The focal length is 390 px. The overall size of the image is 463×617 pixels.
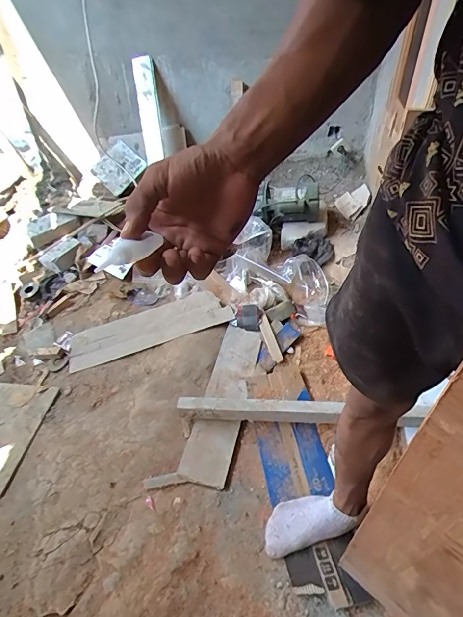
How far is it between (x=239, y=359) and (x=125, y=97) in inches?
54.93

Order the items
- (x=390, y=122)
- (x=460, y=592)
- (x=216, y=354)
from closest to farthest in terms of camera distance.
(x=460, y=592) < (x=216, y=354) < (x=390, y=122)

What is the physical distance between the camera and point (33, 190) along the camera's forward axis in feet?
6.447

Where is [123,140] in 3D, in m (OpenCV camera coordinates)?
(-0.512, -0.801, 1.854)

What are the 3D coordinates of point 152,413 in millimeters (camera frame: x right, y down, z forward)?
(-224, 296, 1104)

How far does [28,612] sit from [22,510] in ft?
0.773

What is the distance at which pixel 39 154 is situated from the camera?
7.254 feet

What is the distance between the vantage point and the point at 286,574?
85.5 centimetres

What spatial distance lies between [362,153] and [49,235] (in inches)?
60.10

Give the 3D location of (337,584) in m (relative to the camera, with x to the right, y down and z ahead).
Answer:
(0.223, 0.583, 0.823)

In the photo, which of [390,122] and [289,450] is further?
[390,122]

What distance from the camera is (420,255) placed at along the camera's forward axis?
42.7 centimetres

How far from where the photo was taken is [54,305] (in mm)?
1498

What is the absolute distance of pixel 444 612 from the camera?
1.572ft

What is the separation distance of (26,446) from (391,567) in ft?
3.256

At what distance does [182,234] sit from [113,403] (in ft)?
3.029

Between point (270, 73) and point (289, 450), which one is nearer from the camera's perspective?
point (270, 73)

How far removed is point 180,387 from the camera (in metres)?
1.181

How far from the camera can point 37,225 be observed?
5.473 ft

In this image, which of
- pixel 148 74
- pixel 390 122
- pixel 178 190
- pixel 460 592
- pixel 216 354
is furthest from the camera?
pixel 148 74

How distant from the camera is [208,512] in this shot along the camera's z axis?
3.070 feet

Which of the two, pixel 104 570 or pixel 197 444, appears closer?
pixel 104 570

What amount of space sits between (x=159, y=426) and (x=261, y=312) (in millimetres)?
509
